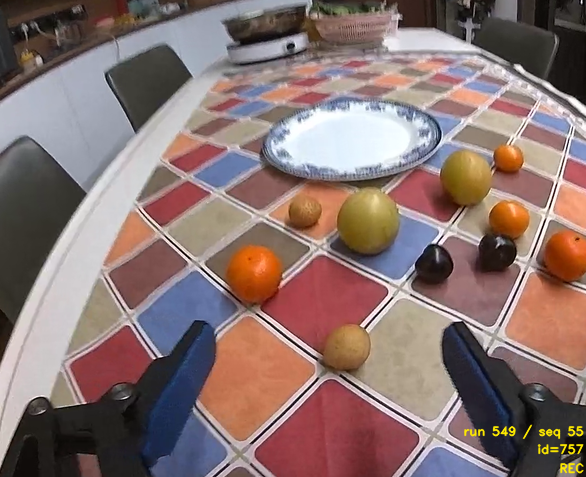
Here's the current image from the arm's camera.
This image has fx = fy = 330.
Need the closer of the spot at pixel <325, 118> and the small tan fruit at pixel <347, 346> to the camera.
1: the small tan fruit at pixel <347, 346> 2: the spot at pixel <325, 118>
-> 1
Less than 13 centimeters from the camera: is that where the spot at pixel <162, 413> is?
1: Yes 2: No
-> 1
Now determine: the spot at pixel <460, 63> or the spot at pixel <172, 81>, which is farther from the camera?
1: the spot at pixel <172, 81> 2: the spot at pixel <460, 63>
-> 1
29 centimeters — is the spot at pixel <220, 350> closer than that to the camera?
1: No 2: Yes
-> 2
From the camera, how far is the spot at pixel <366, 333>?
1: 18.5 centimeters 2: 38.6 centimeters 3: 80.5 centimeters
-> 1
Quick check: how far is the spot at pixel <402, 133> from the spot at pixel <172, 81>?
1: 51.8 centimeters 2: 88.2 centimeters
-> 2
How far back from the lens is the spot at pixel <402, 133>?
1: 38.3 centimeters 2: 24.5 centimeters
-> 1
